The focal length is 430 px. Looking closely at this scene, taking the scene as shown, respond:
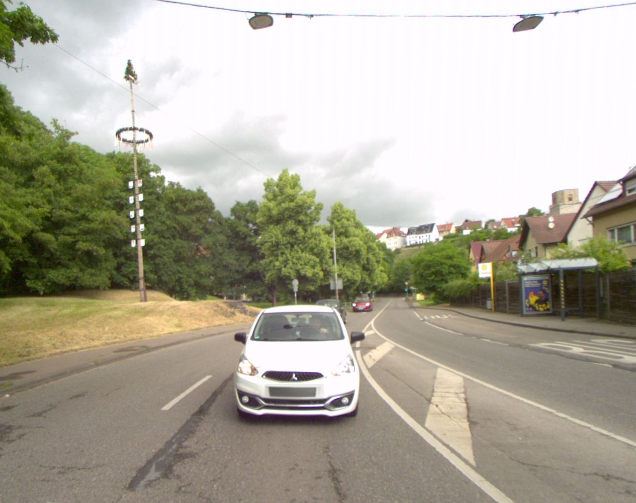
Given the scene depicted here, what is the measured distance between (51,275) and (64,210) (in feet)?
18.3

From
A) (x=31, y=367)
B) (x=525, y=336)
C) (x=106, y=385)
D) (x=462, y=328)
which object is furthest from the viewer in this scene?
(x=462, y=328)

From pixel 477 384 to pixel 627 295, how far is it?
12.1 metres

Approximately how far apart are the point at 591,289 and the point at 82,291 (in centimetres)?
3956

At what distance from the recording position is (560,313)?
78.8ft

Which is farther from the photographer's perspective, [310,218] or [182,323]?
[310,218]

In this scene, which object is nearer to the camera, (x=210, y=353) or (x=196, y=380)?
(x=196, y=380)

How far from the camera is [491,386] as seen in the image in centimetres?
824

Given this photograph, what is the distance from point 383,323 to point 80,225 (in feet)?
89.7

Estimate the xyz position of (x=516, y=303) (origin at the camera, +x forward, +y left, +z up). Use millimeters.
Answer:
(27515, -11626, -3292)

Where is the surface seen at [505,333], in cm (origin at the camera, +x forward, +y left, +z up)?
(1824, -739, -338)

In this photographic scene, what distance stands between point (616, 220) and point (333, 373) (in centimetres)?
3372

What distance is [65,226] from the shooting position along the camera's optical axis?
39.0 m

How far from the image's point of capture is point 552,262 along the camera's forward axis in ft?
77.7

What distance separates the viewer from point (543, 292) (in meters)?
24.2

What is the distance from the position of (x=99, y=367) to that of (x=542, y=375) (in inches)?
397

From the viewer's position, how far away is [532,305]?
24.1 metres

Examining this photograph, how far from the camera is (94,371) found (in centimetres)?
959

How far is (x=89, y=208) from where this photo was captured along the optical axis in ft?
118

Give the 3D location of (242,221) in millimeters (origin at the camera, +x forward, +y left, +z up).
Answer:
(65418, 12028, 4540)

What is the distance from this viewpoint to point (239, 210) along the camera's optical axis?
213ft

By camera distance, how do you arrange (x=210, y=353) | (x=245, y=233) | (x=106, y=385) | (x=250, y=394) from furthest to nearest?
(x=245, y=233)
(x=210, y=353)
(x=106, y=385)
(x=250, y=394)

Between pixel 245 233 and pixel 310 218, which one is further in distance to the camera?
pixel 245 233
